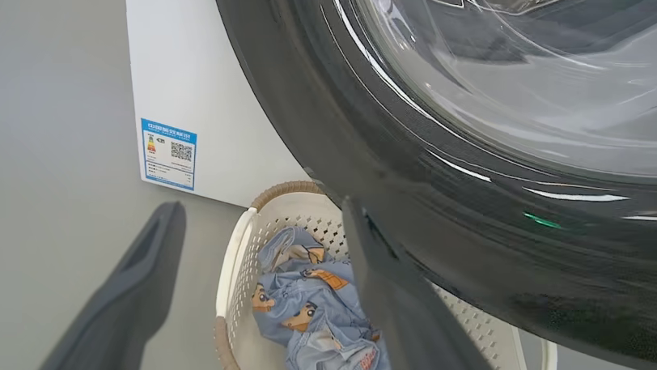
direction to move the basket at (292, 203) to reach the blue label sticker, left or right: left
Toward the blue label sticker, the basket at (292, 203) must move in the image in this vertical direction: up.
